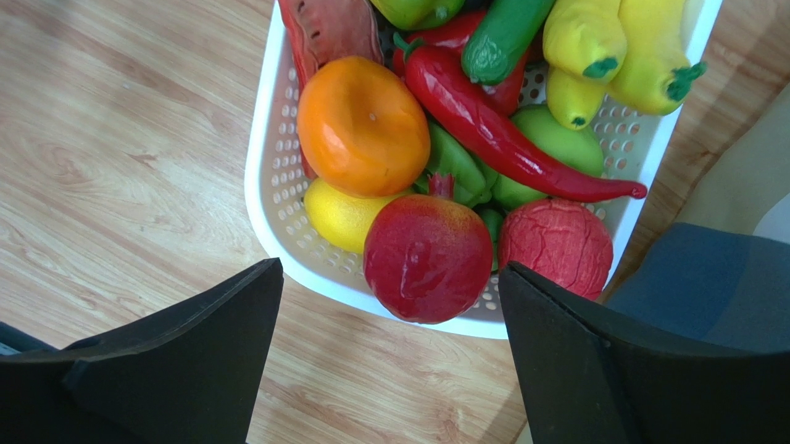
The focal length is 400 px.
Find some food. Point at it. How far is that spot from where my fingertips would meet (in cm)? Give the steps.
Where the fingertips would meet: pixel (388, 266), depth ≈ 14.9 cm
Food: pixel (361, 124), depth ≈ 21.9 cm
Ahead = object depth − fingertip depth = 21.9 − 14.9 = 7.0 cm
Right of the fingertips ≈ -1.5 cm
Down from the fingertips ≈ -7.0 cm
Distance = √(ahead² + right² + down²) = √(7.0² + (-1.5)² + (-7.0)²) = 10.0 cm
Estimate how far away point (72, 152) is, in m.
0.335
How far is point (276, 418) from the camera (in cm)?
37.4
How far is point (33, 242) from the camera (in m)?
0.350
